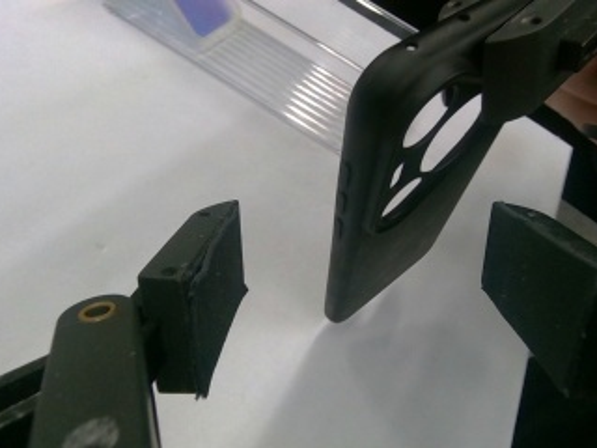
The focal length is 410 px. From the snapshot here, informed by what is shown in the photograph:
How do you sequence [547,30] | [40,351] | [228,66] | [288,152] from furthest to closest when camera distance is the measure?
1. [228,66]
2. [288,152]
3. [40,351]
4. [547,30]

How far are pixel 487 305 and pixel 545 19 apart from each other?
22.9 cm

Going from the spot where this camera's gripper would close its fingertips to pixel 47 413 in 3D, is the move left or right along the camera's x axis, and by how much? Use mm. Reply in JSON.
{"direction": "left", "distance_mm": 47}

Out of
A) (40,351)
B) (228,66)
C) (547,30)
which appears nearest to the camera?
(547,30)

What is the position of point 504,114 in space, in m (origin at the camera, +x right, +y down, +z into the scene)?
(0.052, -0.027, 0.099)

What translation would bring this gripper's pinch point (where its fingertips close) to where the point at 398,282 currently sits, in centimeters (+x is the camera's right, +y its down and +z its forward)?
(5.0, 3.2, 15.3)

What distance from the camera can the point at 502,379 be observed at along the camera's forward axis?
0.246m

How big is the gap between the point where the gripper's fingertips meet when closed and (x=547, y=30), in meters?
0.069

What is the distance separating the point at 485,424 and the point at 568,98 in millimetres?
181

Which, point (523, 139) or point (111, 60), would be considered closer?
point (111, 60)

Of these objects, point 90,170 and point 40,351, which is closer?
point 40,351

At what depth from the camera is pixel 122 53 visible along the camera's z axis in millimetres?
319

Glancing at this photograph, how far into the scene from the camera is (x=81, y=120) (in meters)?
0.271

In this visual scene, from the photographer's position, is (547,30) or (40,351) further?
(40,351)

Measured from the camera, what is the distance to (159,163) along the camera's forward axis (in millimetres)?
269

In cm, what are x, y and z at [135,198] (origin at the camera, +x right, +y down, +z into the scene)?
(-9.7, -1.5, 24.9)

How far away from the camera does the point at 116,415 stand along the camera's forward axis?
0.051 metres

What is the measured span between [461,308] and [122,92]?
0.282 m

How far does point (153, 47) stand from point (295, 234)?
20.0 cm

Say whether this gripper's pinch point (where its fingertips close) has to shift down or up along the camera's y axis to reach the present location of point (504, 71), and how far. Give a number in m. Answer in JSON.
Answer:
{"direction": "up", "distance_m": 0.043}

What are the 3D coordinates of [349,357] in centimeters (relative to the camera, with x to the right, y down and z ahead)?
(2.9, 7.5, 22.7)

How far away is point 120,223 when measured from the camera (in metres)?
0.236

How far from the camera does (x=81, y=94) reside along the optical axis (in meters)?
0.284

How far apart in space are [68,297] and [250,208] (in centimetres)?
11.3

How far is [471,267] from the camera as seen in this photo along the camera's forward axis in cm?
29.2

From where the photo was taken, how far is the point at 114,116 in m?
0.281

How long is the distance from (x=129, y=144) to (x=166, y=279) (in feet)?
0.739
